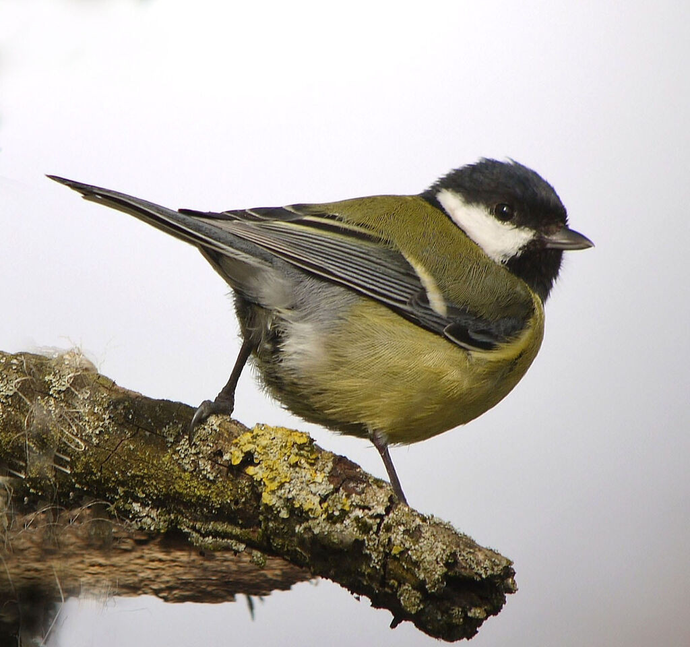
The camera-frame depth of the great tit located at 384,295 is 28.2 centimeters.
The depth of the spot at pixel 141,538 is 25.1 centimeters.
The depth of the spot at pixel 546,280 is 32.1 centimeters.
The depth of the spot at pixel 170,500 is 25.1 centimeters.
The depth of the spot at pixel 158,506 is 25.2 centimeters.
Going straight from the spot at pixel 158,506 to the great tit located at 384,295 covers 7.5 centimeters.
